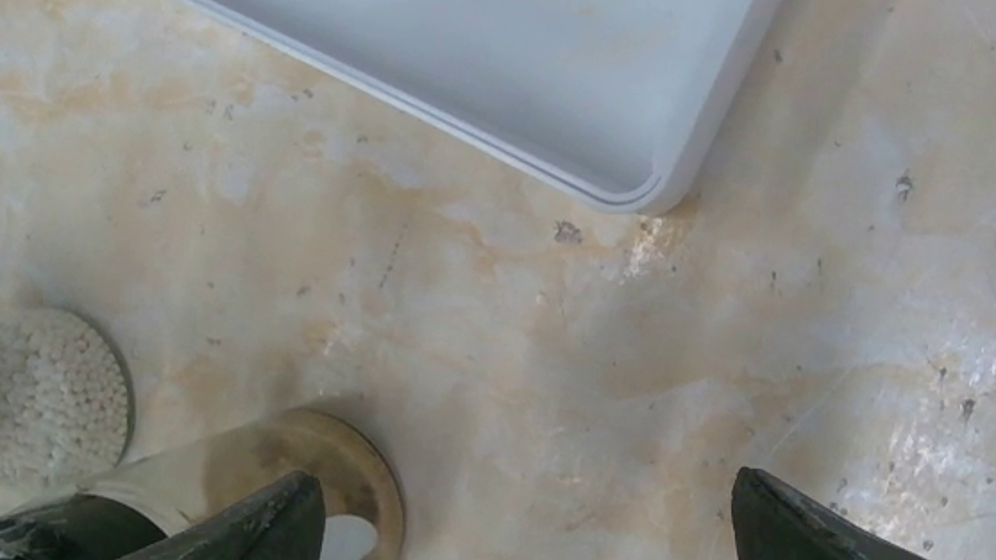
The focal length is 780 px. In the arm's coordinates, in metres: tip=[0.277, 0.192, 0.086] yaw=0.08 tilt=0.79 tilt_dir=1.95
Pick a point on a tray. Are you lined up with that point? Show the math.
Tray: at (565, 50)
Where the gripper would land if it went straight down: (606, 422)
Offset right in the image ≈ -0.010 m
Offset up in the image ≈ 0.099 m
Image right, in the arm's axes = (cos(yaw), sin(yaw)) = (cos(0.08), sin(0.08)) = (0.997, 0.080)
Image up, in the arm's axes = (-sin(yaw), cos(yaw)) = (-0.080, 0.997)
Move = offset right * image right + offset up * image up = -0.010 * (0.997, 0.080) + 0.099 * (-0.080, 0.997) = (-0.018, 0.098) m
Target = tip + move = (0.277, 0.192) + (-0.018, 0.098) = (0.259, 0.290) m
Length of the move = sqrt((-0.018)^2 + 0.098^2) = 0.100 m
Lined up (within 0.02 m)? 0.100 >= 0.02, so no
